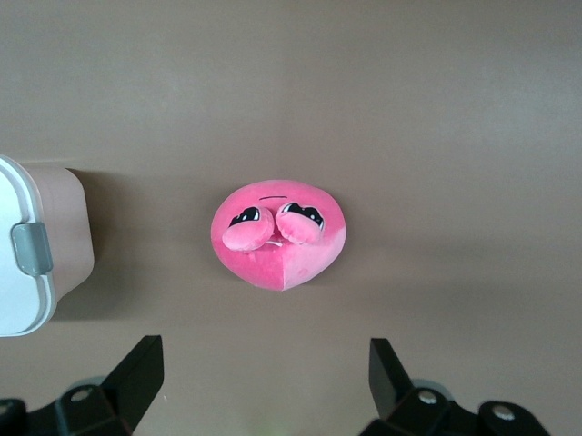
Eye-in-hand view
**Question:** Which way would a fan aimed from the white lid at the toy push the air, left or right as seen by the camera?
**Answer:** right

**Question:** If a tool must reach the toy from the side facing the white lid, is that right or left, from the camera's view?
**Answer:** left

